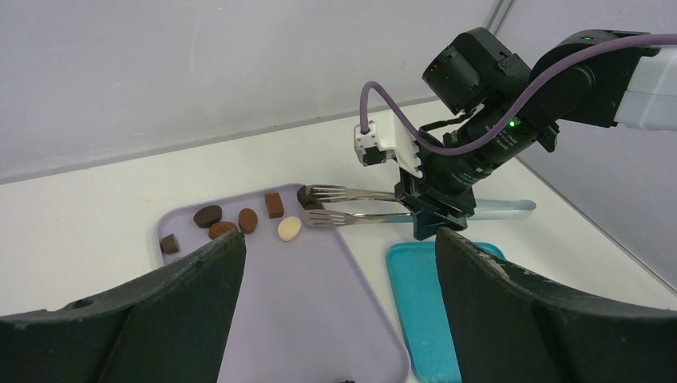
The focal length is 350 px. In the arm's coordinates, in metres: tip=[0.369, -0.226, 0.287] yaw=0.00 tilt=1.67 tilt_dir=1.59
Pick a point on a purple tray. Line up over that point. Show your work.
Purple tray: at (314, 335)
Going straight down, the gripper lands: below the picture
Error right in the picture ≈ 0.019 m
Error up in the picture ≈ 0.066 m
Picture right, in the arm's axes = (cos(yaw), sin(yaw)) = (cos(0.00), sin(0.00)) = (1.000, 0.000)
Picture up, in the arm's axes = (-sin(yaw), cos(yaw)) = (0.000, 1.000)
Move = error right × picture right + error up × picture up = 0.019 × (1.000, 0.000) + 0.066 × (0.000, 1.000) = (0.019, 0.066) m
Target = tip + move = (0.369, -0.226) + (0.019, 0.066) = (0.388, -0.160) m
Distance to move = √(0.019² + 0.066²) = 0.069 m
Lined up before the move (within 0.02 m)? 0.069 ≥ 0.02, so no
